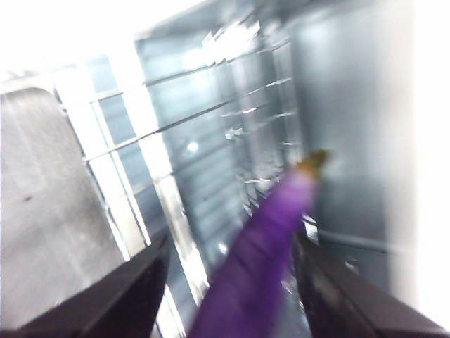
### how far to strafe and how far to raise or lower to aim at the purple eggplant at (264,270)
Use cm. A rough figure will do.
right: 2 centimeters and down: 5 centimeters

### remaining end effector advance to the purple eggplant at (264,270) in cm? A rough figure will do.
around 4 centimeters

